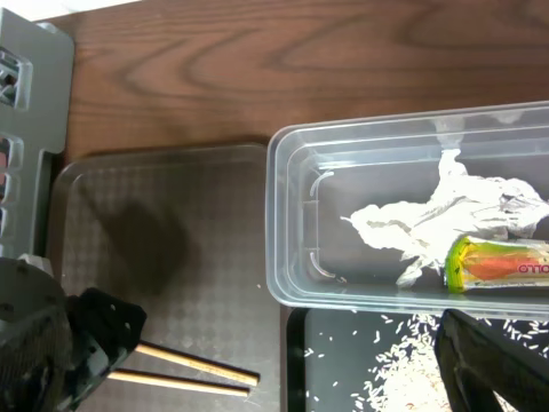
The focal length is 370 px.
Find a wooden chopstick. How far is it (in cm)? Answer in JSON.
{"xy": [143, 378], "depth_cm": 39.3}
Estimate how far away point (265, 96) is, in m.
0.401
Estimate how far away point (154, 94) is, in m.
0.446
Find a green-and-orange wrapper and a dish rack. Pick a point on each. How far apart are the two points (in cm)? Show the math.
Green-and-orange wrapper: at (488, 263), depth ≈ 28.6 cm
Dish rack: at (1, 72), depth ≈ 40.9 cm
Offset in the image plane ≈ 50.0 cm
Depth offset = 40.9 − 28.6 = 12.3 cm
Total distance = √(offset in the image plane² + depth offset²) = √(50.0² + 12.3²) = 51.5 cm
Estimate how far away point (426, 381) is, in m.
0.313
